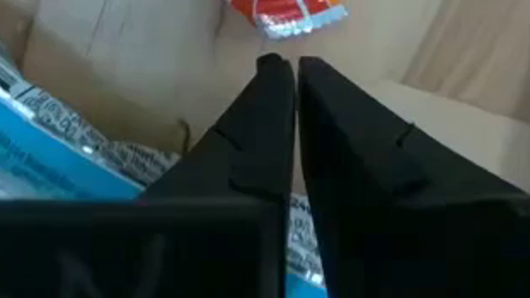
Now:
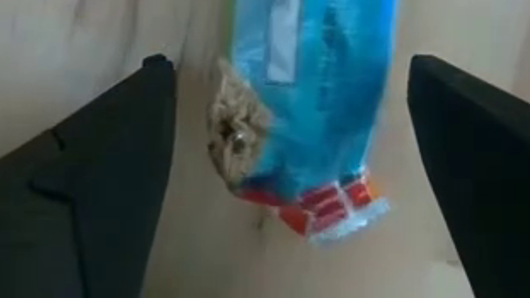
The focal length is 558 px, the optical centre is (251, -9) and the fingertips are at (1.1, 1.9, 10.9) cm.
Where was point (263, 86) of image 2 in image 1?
out of view
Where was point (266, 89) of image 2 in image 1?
out of view
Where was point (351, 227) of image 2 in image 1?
[305, 28]
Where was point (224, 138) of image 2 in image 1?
out of view
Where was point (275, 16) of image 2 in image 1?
out of view
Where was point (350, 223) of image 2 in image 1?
[304, 24]
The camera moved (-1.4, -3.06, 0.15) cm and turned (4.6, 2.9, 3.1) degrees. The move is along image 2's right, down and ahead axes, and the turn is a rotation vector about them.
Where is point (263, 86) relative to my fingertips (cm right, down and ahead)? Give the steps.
Match in image 1: out of view, so can't triangulate
Depth ≈ 10.0 cm
Right of the camera = (x - centre x) * depth / focal length = (263 - 251) * 10.0 / 558 = 0.2 cm
Down from the camera = (y - centre y) * depth / focal length = (86 - (-9)) * 10.0 / 558 = 1.7 cm
Offset = (right, down, depth) - fingertips = (0.2, 1.7, 10.0) - (1.1, 1.9, 10.9) = (-0.9, -0.2, -0.9) cm
Between the fingers? yes
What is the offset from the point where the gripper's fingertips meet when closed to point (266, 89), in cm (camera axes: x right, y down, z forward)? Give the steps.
Match in image 1: out of view, so can't triangulate
Depth ≈ 10.0 cm
Right of the camera = (x - centre x) * depth / focal length = (266 - 251) * 10.0 / 558 = 0.3 cm
Down from the camera = (y - centre y) * depth / focal length = (89 - (-9)) * 10.0 / 558 = 1.8 cm
Offset = (right, down, depth) - fingertips = (0.3, 1.8, 10.0) - (1.1, 1.9, 10.9) = (-0.8, -0.1, -0.9) cm
Between the fingers? yes
